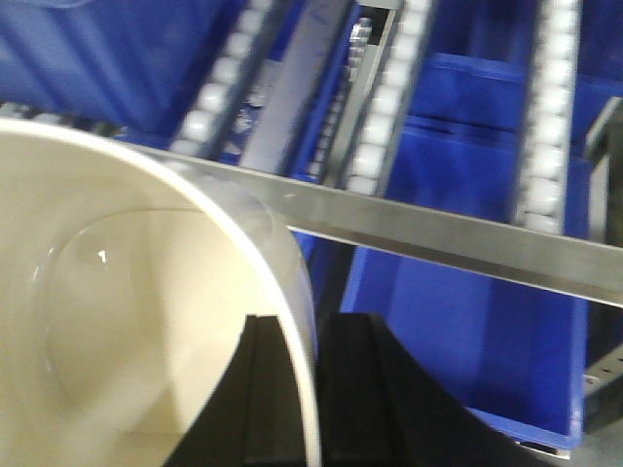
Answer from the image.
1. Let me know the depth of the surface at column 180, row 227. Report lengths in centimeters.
The depth is 16.7 cm.
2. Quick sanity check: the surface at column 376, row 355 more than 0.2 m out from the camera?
nope
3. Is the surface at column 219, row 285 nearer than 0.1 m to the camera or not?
nope
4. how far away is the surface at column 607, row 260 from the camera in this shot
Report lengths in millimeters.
I'd say 391 mm.
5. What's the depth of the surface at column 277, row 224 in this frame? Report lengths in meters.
Maybe 0.126 m.
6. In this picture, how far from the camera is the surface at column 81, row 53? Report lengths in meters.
I'd say 0.435 m.
